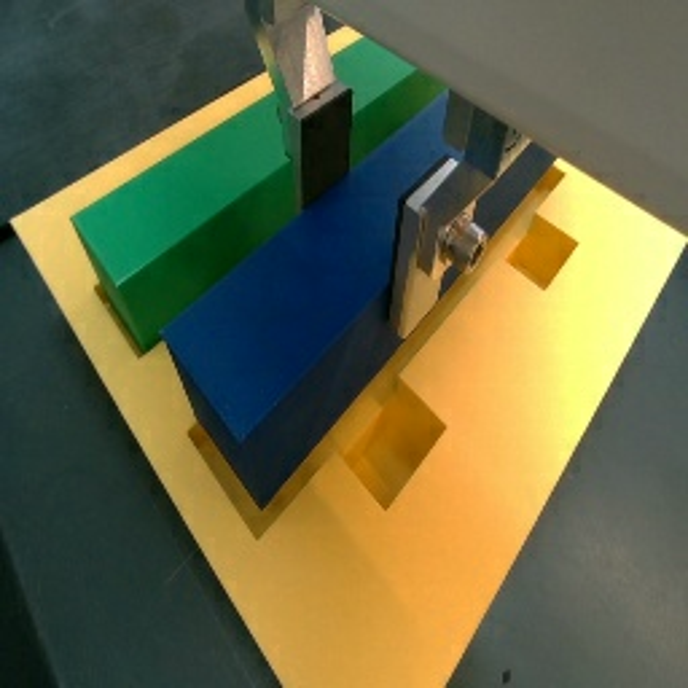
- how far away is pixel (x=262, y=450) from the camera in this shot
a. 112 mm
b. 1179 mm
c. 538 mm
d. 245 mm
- a
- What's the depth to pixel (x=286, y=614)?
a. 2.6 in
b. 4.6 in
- b
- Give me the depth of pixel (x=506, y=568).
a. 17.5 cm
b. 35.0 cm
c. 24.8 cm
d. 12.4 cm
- d
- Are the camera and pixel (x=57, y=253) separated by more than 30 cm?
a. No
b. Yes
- a
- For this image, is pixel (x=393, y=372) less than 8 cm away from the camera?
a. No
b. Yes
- a
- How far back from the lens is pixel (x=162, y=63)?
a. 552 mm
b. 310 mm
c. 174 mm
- b
